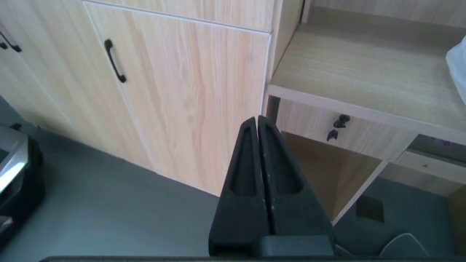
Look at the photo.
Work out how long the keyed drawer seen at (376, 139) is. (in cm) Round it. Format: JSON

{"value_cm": 28}

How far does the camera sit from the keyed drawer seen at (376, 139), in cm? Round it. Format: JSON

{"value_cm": 52}

